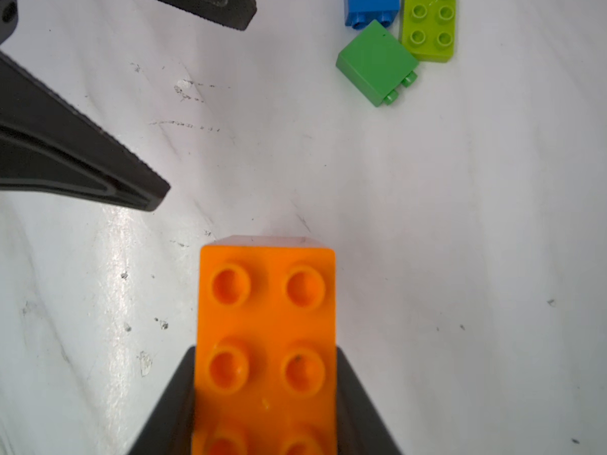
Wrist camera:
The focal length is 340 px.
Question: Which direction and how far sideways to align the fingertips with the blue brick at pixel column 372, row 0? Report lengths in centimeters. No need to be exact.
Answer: About 7 cm to the right, I think.

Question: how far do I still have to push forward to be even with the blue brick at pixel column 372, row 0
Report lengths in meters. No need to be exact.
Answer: The blue brick at pixel column 372, row 0: 0.17 m.

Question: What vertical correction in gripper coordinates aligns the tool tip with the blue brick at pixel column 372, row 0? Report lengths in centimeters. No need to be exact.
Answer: Move the gripper 9 cm up.

